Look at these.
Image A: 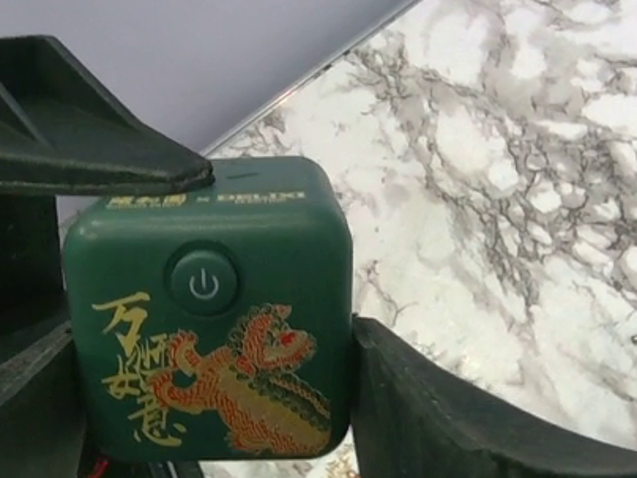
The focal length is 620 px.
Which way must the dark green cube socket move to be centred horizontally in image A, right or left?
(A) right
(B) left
A
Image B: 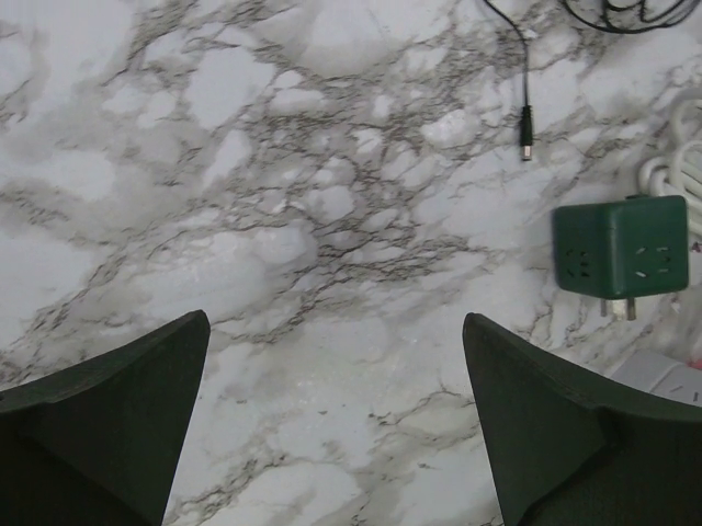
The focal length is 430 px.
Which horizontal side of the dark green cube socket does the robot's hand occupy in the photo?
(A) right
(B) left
B
